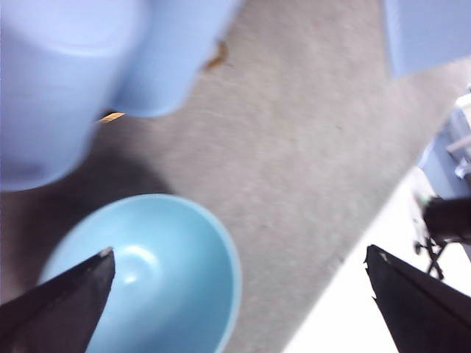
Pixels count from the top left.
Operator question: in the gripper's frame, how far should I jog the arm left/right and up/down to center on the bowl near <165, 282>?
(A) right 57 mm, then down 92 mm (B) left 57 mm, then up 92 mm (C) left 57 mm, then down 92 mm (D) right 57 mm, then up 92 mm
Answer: C
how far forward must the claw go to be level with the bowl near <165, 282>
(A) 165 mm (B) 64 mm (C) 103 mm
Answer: C
